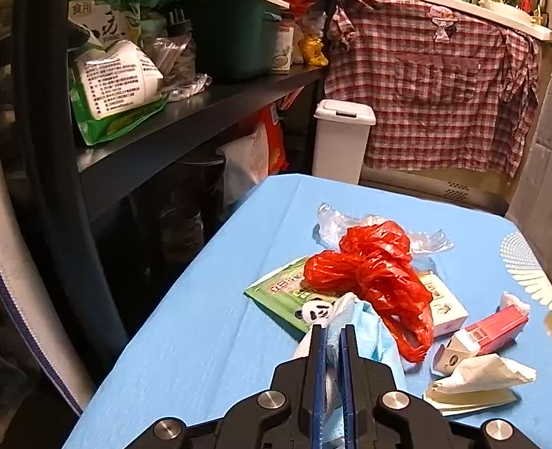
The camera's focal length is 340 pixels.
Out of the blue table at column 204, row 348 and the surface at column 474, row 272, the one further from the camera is the surface at column 474, row 272.
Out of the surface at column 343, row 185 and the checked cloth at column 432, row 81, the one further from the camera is the checked cloth at column 432, row 81.
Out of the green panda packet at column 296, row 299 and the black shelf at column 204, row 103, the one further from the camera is the black shelf.
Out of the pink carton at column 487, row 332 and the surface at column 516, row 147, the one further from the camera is the surface at column 516, row 147.
